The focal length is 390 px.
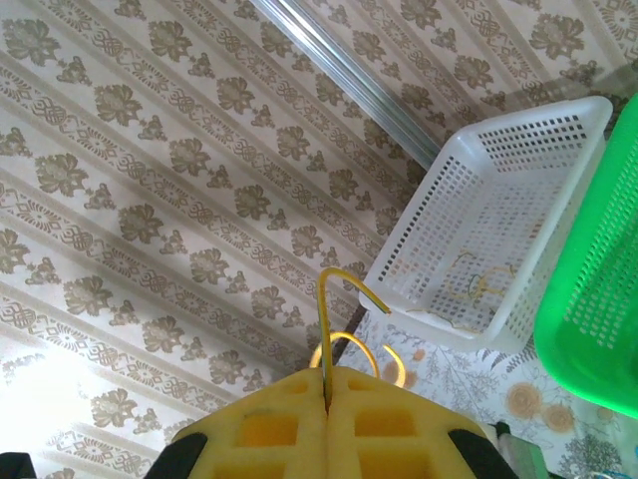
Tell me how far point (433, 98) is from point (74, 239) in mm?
671

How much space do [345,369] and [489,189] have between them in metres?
0.650

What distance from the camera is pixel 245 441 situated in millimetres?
68

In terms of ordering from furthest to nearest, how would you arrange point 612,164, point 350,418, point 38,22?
1. point 38,22
2. point 612,164
3. point 350,418

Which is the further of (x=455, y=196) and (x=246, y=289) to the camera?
(x=246, y=289)

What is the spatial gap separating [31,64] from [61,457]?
2.006ft

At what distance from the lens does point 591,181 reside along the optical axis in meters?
0.402

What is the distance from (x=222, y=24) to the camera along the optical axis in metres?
0.685

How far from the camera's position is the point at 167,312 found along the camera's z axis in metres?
0.675

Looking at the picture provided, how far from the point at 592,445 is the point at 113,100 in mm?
767

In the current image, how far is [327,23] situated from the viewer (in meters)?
0.711

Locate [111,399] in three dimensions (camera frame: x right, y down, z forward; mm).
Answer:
(-352, 268, 644)

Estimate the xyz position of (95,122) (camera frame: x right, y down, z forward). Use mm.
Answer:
(-360, -186, 612)

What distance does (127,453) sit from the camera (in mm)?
658

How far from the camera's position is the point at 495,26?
1.758ft

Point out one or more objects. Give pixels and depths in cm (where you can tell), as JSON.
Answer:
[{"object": "yellow cable", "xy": [323, 319]}, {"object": "white basket", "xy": [498, 230], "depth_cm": 59.9}]

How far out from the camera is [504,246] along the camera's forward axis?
0.570 metres

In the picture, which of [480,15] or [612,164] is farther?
[480,15]
